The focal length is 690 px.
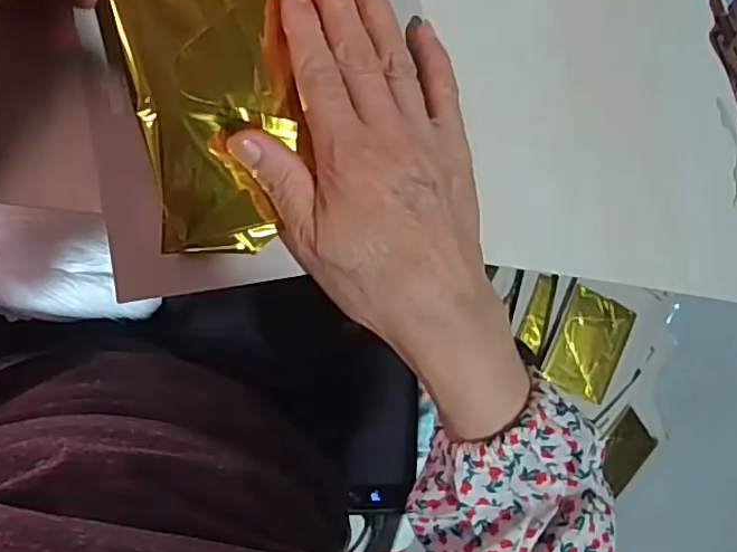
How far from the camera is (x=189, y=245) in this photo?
11.03 inches

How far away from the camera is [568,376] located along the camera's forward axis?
3.059 ft

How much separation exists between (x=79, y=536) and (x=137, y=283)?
0.114 meters

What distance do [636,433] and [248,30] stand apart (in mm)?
919

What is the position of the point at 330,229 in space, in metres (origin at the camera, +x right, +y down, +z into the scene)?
(-0.015, -0.019, 0.280)

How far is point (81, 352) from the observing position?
1.407 ft

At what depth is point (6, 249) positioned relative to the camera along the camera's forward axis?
16.42 inches

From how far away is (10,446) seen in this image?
325 mm

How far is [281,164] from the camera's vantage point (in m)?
0.276

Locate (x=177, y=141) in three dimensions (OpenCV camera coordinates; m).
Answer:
(-0.077, -0.055, 0.269)

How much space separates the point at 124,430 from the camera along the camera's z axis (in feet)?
1.179

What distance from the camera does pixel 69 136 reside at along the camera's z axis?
0.884 feet

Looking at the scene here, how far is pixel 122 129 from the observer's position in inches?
10.92

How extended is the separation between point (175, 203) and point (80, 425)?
0.524ft

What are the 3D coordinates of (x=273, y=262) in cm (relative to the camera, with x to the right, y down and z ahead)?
(-4.2, -0.6, 30.3)
